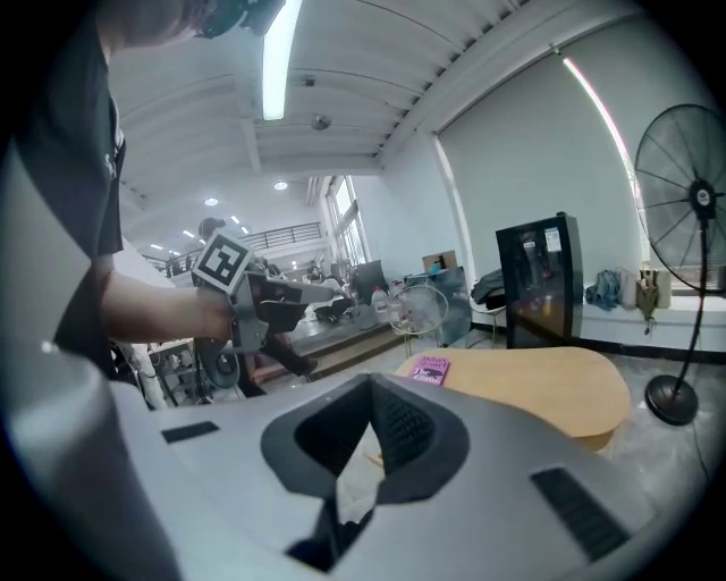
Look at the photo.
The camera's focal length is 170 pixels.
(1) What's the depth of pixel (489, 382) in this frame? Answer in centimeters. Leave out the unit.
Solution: 55.6
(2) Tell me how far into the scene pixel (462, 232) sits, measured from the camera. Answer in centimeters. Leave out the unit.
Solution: 187.0
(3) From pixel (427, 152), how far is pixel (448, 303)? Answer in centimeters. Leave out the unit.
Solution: 194.7
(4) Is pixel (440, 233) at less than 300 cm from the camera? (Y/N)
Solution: Y
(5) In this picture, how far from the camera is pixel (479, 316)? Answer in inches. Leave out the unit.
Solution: 72.1
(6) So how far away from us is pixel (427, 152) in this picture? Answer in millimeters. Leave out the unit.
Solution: 1829
